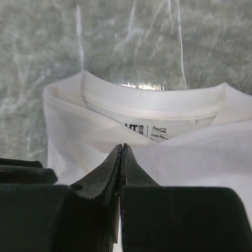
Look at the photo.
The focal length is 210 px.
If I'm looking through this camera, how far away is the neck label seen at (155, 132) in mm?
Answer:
215mm
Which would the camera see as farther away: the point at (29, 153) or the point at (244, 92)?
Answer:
The point at (29, 153)
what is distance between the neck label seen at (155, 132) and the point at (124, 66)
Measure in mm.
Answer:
76mm
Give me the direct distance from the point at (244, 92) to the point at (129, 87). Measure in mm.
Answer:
111mm
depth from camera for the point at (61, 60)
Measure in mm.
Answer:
239mm
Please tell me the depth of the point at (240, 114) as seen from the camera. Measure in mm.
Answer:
183mm
